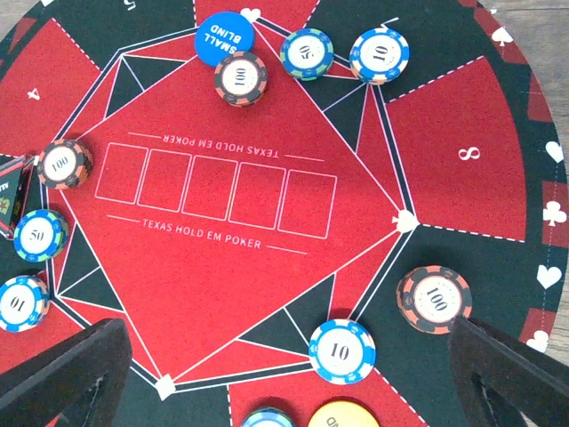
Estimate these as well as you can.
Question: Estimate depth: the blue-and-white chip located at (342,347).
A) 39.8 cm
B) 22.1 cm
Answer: B

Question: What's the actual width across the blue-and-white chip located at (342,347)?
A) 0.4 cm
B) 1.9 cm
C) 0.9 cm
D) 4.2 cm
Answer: D

